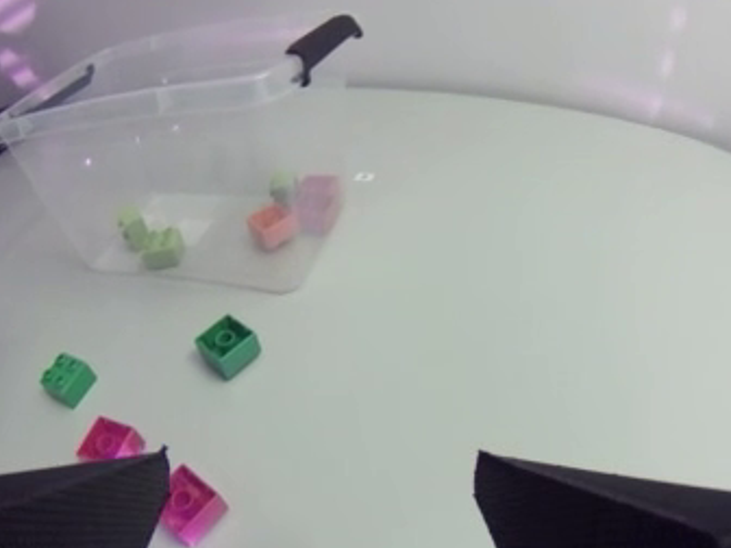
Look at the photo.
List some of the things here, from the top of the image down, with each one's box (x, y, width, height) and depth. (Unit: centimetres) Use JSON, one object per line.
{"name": "green toy block", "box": [270, 172, 28, 35], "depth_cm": 30.8}
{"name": "pink toy block", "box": [296, 176, 46, 59], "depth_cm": 37.4}
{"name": "pink toy block", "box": [248, 204, 50, 46], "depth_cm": 33.3}
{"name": "green toy block", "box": [117, 207, 33, 43], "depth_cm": 37.5}
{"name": "green toy block", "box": [141, 226, 44, 44], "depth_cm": 38.7}
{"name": "green toy block", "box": [196, 315, 65, 66], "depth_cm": 32.5}
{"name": "green toy block", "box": [41, 354, 55, 55], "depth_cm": 32.8}
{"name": "pink toy block", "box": [76, 418, 70, 43], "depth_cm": 28.9}
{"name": "pink toy block", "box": [161, 465, 67, 83], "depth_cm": 25.2}

